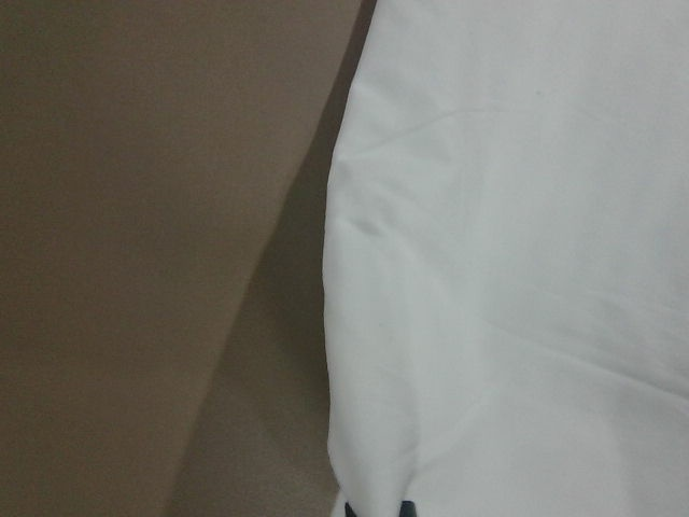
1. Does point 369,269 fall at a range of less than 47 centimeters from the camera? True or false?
true
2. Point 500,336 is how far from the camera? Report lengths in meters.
about 0.236 meters
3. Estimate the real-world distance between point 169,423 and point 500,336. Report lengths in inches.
about 5.9 inches
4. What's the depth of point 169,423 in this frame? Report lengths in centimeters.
about 20.2 centimeters
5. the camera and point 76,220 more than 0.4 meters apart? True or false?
false
